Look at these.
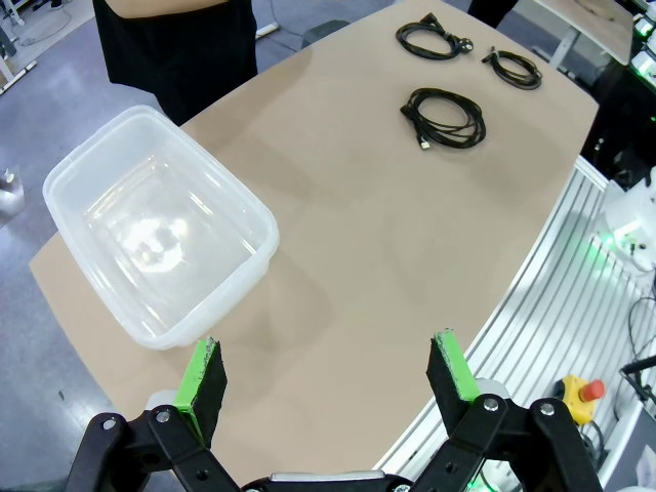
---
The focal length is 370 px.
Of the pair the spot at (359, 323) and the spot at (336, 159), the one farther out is the spot at (336, 159).
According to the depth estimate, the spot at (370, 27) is 0.772 meters from the camera.
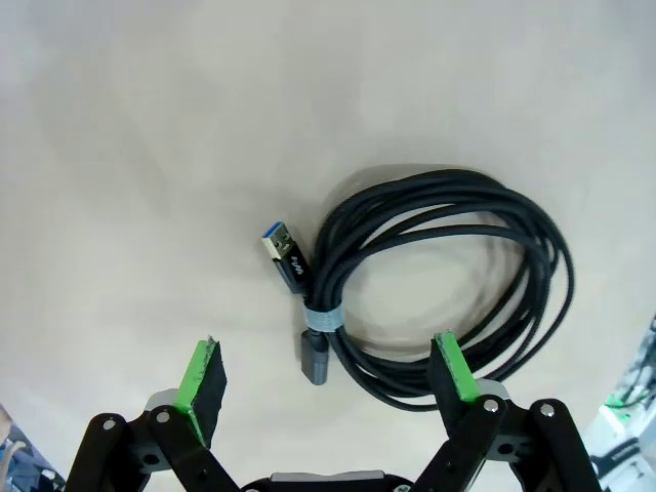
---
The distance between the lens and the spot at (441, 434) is 0.263 meters.
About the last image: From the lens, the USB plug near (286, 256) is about 0.163 meters away.
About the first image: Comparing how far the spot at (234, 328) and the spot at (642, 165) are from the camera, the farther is the spot at (642, 165).
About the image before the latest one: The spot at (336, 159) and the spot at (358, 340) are 0.294 meters apart.
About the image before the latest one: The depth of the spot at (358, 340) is 0.477 meters.
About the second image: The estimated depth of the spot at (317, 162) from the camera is 0.155 meters.
